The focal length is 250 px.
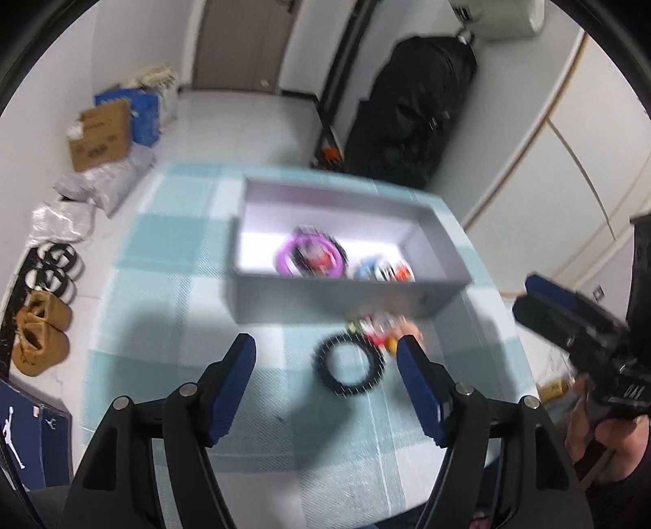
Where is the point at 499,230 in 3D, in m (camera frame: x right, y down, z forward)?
(0.411, -0.112, 0.479)

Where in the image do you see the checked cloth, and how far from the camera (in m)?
(171,293), 0.168 m

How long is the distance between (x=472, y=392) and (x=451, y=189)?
52.0 centimetres

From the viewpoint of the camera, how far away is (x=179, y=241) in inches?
7.79

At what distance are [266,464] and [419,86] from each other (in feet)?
1.859

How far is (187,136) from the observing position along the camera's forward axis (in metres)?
1.080

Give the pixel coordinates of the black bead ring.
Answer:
(351, 368)

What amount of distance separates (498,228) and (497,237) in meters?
0.042

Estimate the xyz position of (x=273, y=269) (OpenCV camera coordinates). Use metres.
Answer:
(-0.044, -0.007, 0.211)

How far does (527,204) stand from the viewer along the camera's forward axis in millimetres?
408

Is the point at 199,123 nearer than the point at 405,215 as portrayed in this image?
No

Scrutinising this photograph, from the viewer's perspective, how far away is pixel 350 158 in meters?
0.600

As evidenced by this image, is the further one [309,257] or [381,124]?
[381,124]

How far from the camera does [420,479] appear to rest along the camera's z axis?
13.0 cm

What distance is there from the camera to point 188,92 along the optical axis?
62.23 inches

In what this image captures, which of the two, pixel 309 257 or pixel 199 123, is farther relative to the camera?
pixel 199 123

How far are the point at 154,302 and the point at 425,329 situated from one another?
232 mm

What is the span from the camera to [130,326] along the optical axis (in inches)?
5.54

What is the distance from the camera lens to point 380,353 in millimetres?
182
